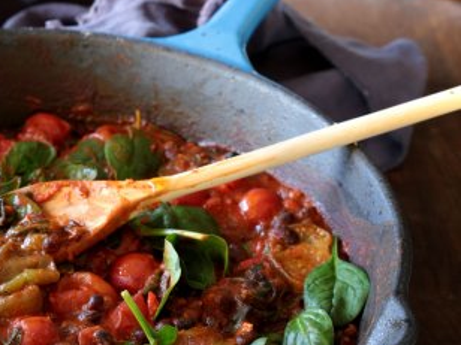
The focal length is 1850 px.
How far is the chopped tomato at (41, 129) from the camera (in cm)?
83.1
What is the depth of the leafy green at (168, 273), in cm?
73.0
